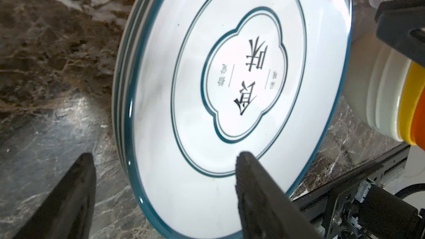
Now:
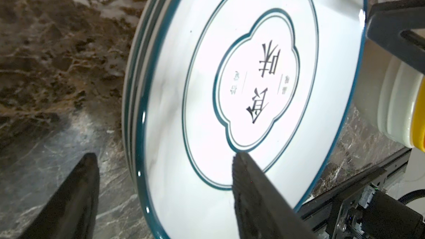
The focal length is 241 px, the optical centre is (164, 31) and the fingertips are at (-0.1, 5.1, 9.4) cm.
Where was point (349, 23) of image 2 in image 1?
[335, 20]
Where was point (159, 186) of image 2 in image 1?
[150, 175]
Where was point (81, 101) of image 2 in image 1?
[76, 98]
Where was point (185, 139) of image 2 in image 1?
[174, 129]
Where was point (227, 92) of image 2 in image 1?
[214, 84]
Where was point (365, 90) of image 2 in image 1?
[355, 86]
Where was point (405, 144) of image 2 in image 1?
[394, 138]
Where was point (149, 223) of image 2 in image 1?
[144, 212]
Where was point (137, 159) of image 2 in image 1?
[127, 151]
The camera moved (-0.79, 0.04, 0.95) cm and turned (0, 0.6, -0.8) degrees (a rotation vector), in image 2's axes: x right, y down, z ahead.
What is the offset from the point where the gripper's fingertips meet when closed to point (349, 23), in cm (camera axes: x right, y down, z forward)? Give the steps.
Match in image 1: (335, 20)
Lens distortion: small
Without the rotation = (335, 20) rotated by (0, -0.6, 0.8) degrees = (331, 22)
Parallax in x = 331 - 349 = -18 px
Pixels from centre = 331 - 164 = 167 px
Depth = (focal length * move right - pixels from centre * move ahead) / parallax = (241 * (-0.79) - 167 * 0.95) / (-18) = (-190.39 - 158.65) / (-18) = -349.04 / (-18) = 19.4 cm
Right of the camera = (x - centre x) * depth / focal length = (349 - 164) * 19.4 / 241 = 14.9 cm
Down from the camera = (y - centre y) * depth / focal length = (23 - 31) * 19.4 / 241 = -0.6 cm
From the fingertips = (right, down, depth) - fingertips = (14.9, -0.6, 19.4) - (-0.1, 5.1, 9.4) = (15.0, -5.7, 10.0) cm
Would the fingertips close on that exact spot? no
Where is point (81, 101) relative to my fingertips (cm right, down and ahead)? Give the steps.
Match in image 1: (76, 98)
Lens distortion: small
Without the rotation = (76, 98) rotated by (0, -0.6, 0.8) degrees = (72, 97)
Parallax in x = 72 - 81 = -9 px, too small to triangulate
Depth ~ 11.3 cm
Right of the camera ~ -3.9 cm
Down from the camera ~ 3.1 cm
From the fingertips = (right, down, depth) - fingertips = (-3.9, 3.1, 11.3) - (-0.1, 5.1, 9.4) = (-3.8, -2.0, 1.9) cm
Would the fingertips close on that exact spot? no
